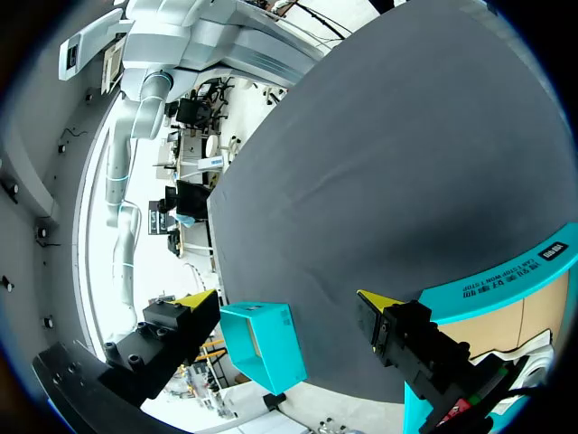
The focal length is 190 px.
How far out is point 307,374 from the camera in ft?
1.64

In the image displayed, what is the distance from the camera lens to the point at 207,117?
2.84 metres

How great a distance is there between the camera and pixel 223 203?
96.3 cm

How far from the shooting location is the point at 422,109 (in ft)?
0.82

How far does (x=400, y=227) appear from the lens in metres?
0.31

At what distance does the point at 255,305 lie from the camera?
0.66m

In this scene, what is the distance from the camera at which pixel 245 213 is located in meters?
0.77

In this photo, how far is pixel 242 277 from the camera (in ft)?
2.66

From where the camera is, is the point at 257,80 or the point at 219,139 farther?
the point at 219,139

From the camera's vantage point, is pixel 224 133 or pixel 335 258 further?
pixel 224 133

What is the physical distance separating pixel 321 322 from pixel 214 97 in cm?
421.5

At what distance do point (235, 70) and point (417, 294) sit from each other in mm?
1051

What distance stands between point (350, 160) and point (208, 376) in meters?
3.26

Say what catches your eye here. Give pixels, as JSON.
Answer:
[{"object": "shoe", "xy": [535, 363]}]

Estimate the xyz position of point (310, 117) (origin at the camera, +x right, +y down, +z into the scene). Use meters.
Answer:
(0.064, -0.293, 0.477)

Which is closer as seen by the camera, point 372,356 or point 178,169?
point 372,356

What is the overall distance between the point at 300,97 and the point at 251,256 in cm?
60.5

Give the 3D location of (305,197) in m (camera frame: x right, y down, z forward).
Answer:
(0.049, -0.064, 0.504)
